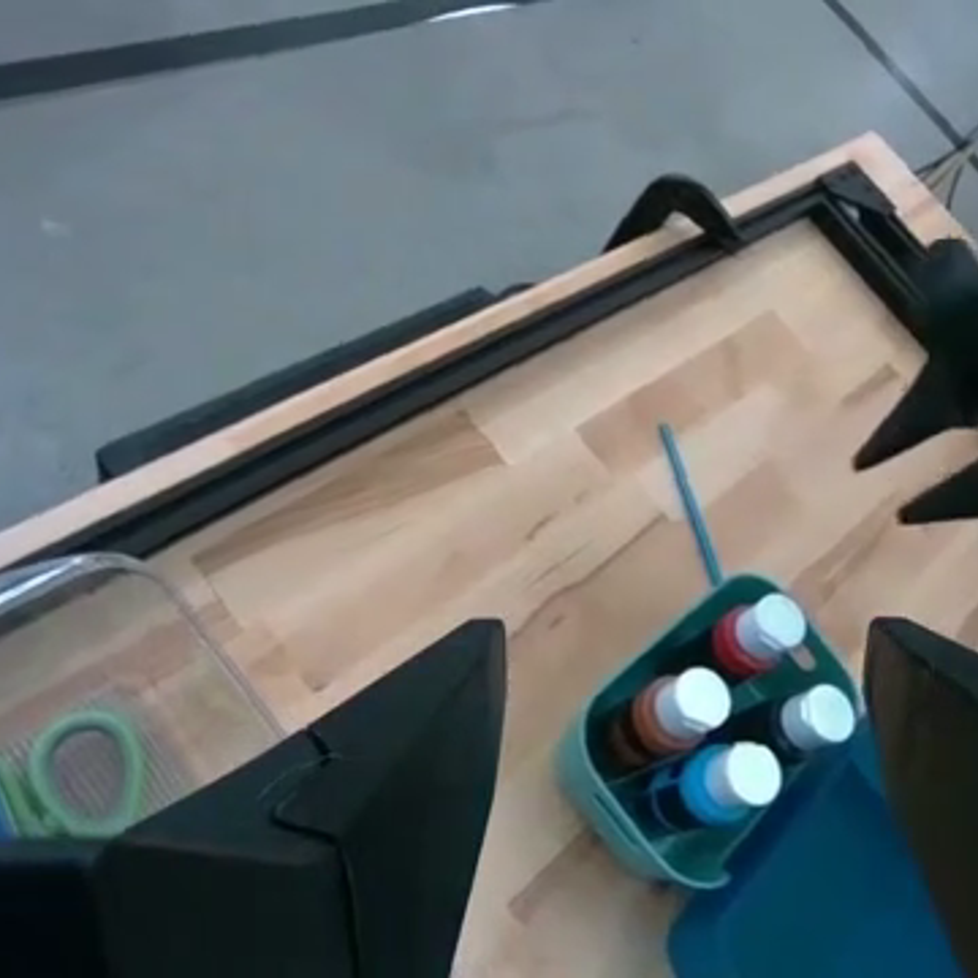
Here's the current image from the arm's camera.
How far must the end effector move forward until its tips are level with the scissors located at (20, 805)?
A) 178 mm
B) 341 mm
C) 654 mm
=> A
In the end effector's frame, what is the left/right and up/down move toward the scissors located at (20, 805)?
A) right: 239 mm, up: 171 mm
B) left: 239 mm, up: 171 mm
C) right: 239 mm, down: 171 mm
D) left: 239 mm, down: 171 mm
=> D
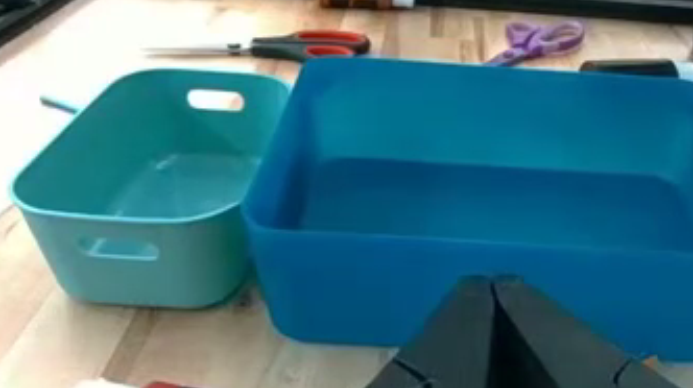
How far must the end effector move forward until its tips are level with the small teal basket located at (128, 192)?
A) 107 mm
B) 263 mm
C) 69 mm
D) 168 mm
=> B
